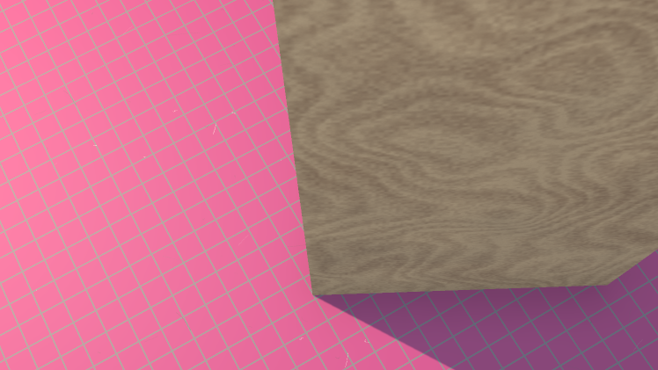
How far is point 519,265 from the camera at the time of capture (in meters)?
0.527

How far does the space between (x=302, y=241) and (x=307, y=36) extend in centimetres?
36.9

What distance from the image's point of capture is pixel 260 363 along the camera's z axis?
57.5 cm

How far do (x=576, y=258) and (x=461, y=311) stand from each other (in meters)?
0.101

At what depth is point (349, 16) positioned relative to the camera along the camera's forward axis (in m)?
0.234

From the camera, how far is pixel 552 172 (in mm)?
365

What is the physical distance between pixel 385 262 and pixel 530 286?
0.134 metres

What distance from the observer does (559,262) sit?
1.712 feet

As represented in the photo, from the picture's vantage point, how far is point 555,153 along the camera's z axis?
0.342 m

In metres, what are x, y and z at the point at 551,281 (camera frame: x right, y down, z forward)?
(0.150, 0.065, 0.574)

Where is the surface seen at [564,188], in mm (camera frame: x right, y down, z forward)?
(107, 2, 386)

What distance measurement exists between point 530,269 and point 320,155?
0.250m

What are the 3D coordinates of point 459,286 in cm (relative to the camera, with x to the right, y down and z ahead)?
(9.0, 7.0, 58.0)

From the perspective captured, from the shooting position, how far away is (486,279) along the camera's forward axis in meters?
0.562

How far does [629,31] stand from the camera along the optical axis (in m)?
0.249

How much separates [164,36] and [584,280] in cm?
36.4

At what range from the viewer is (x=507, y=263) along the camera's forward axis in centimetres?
51.9

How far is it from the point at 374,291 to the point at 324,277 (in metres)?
0.059
